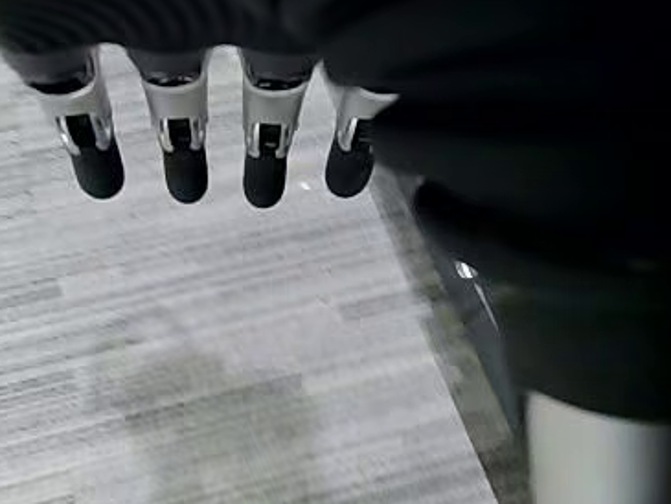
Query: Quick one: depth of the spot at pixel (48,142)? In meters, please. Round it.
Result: Roughly 0.72m.
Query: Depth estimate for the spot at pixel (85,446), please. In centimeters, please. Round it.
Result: Roughly 55cm.
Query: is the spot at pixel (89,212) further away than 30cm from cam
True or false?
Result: true
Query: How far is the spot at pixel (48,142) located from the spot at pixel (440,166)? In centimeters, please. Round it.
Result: roughly 78cm
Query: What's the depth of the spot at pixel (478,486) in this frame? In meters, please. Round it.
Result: About 0.61m.
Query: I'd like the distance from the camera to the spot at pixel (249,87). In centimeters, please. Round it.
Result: The depth is 15cm.
